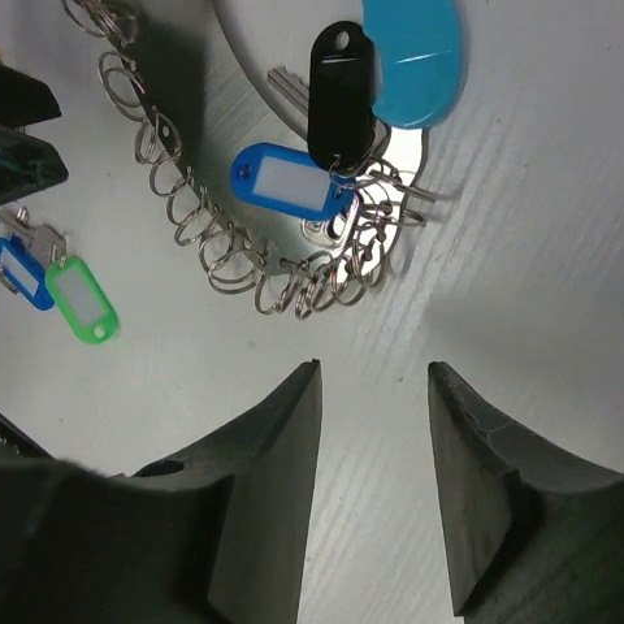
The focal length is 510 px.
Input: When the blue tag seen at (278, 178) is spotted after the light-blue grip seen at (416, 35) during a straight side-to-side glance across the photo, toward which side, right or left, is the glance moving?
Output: left
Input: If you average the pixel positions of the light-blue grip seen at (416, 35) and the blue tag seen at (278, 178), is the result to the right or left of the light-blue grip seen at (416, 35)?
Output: left
